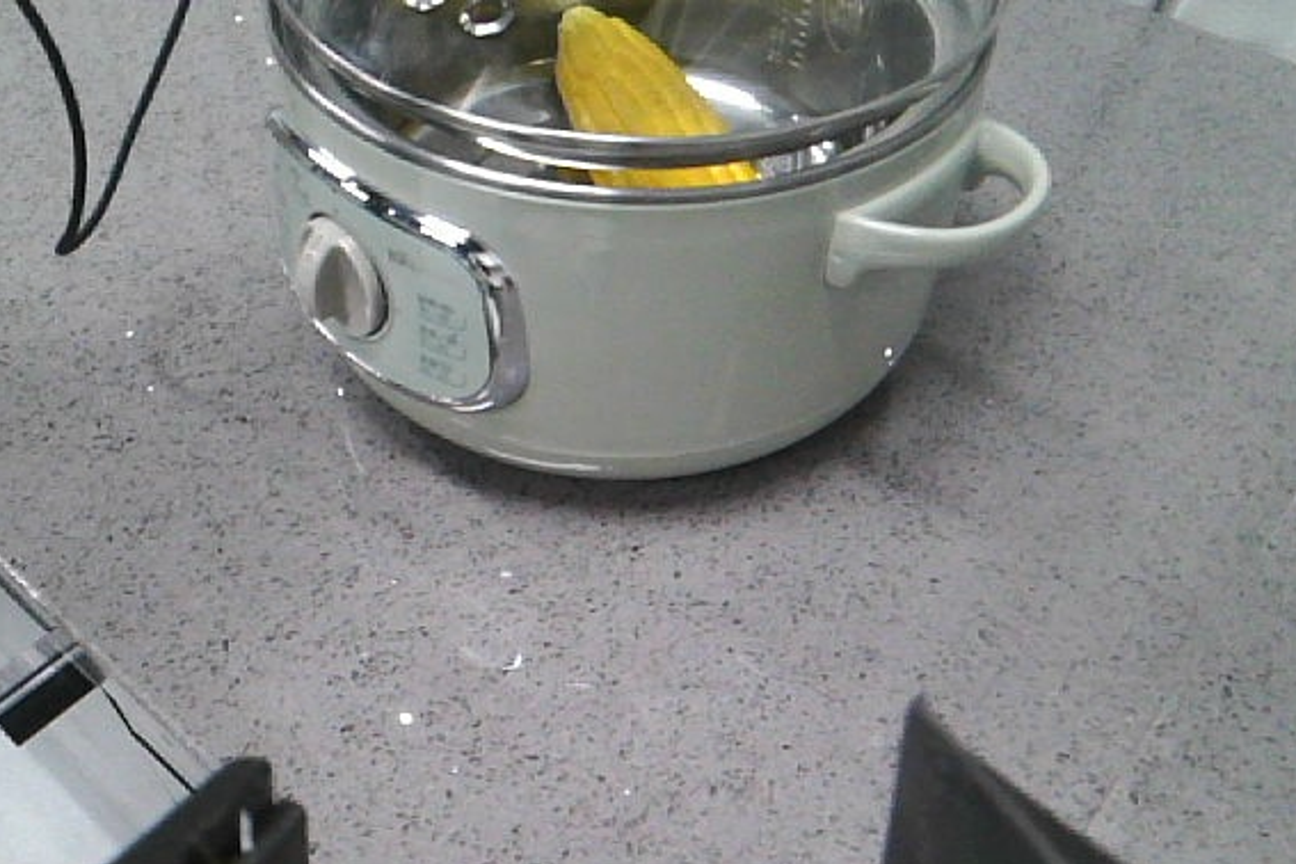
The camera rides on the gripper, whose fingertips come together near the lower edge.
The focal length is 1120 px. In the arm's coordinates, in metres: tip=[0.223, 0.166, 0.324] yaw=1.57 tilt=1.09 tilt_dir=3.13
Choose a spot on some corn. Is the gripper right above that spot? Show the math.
Corn: at (634, 104)
Spot straight below the gripper: below the picture
Gap right in the picture ≈ 0.021 m
Gap up in the picture ≈ 0.328 m
Picture right, in the arm's axes = (cos(yaw), sin(yaw)) = (cos(1.57), sin(1.57)) = (0.001, 1.000)
Picture up, in the arm's axes = (-sin(yaw), cos(yaw)) = (-1.000, 0.001)
Move = gap right * picture right + gap up * picture up = 0.021 * (0.001, 1.000) + 0.328 * (-1.000, 0.001) = (-0.328, 0.021) m
New position = tip + move = (0.223, 0.166) + (-0.328, 0.021) = (-0.105, 0.187) m
Distance to move = sqrt((-0.328)^2 + 0.021^2) = 0.329 m
Lined up (within 0.02 m)? 0.329 >= 0.02, so no
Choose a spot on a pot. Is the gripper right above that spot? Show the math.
Pot: at (622, 300)
Spot straight below the gripper: below the picture
Gap right in the picture ≈ 0.013 m
Gap up in the picture ≈ 0.211 m
Picture right, in the arm's axes = (cos(yaw), sin(yaw)) = (cos(1.57), sin(1.57)) = (0.001, 1.000)
Picture up, in the arm's axes = (-sin(yaw), cos(yaw)) = (-1.000, 0.001)
Move = gap right * picture right + gap up * picture up = 0.013 * (0.001, 1.000) + 0.211 * (-1.000, 0.001) = (-0.211, 0.013) m
New position = tip + move = (0.223, 0.166) + (-0.211, 0.013) = (0.012, 0.179) m
Distance to move = sqrt((-0.211)^2 + 0.013^2) = 0.211 m
Lined up (within 0.02 m)? 0.211 >= 0.02, so no
